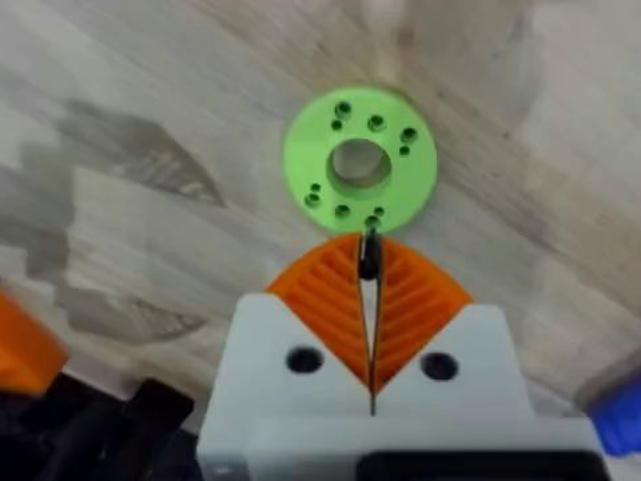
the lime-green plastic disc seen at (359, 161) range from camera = 29.4 cm
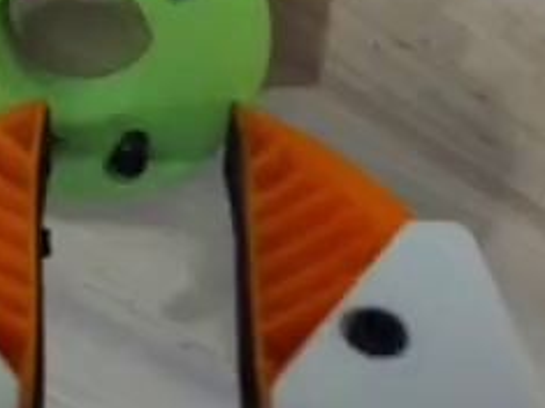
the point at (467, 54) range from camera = 21.6 cm
